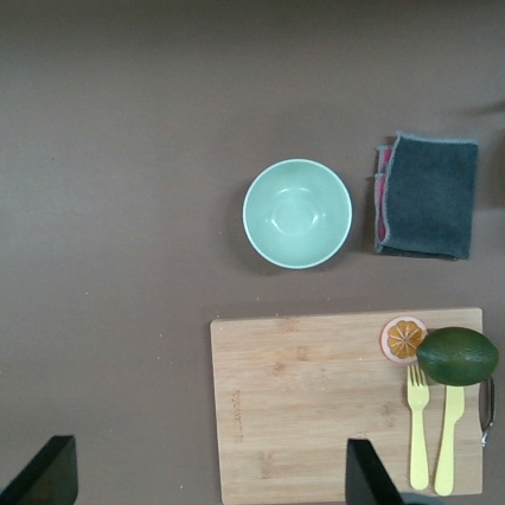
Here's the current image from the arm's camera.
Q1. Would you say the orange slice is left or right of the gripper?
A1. Right.

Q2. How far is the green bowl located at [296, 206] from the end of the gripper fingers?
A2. 41.5 centimetres.

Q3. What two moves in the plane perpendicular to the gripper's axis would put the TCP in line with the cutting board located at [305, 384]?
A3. 8.7 centimetres to the right; 11.0 centimetres down.

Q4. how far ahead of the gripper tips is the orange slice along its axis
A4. 38.0 centimetres.

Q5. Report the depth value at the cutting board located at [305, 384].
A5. 56.2 centimetres.

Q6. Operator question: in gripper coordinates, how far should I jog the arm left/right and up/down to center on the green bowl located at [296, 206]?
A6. 7.5 centimetres to the right; 10.5 centimetres up.

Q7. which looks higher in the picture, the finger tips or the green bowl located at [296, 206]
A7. The green bowl located at [296, 206].

